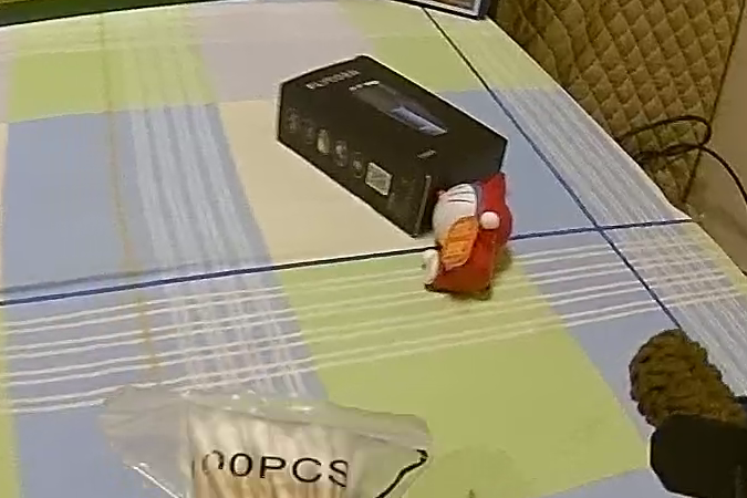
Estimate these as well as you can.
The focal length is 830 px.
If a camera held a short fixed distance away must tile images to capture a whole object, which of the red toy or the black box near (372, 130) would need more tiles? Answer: The black box
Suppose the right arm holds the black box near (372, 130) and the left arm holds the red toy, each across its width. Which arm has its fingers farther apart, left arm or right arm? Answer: Right arm
